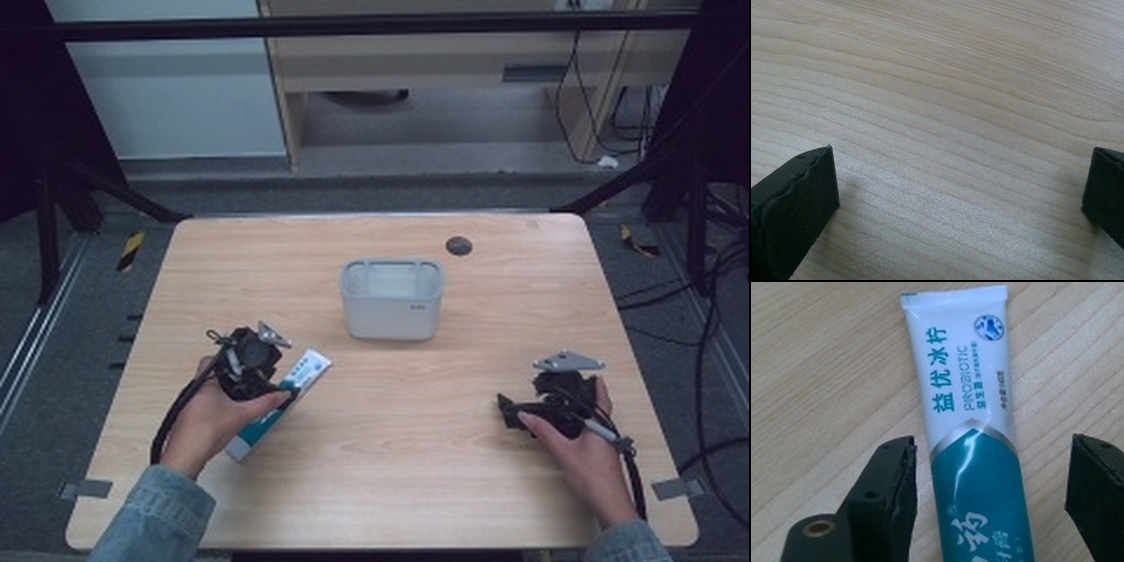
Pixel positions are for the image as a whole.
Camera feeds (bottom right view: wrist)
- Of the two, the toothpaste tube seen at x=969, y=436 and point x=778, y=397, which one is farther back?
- point x=778, y=397
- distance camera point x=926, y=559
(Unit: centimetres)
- 14.2 centimetres
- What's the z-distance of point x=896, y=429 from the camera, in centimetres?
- 15.6 centimetres
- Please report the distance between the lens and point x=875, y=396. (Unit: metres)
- 0.160 metres
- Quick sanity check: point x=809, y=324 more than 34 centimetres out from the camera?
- nope
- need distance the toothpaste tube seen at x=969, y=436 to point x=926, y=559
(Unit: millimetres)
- 53 millimetres
